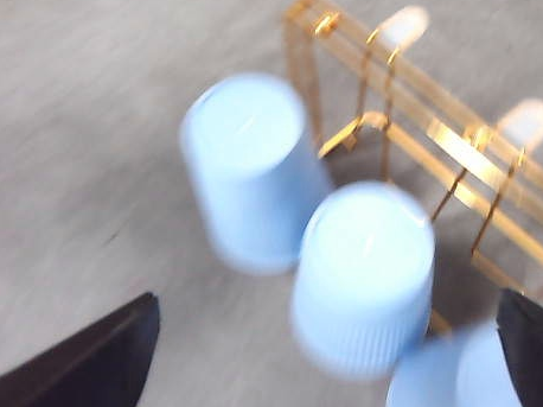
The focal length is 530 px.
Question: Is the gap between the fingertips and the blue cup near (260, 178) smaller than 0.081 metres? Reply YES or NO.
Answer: NO

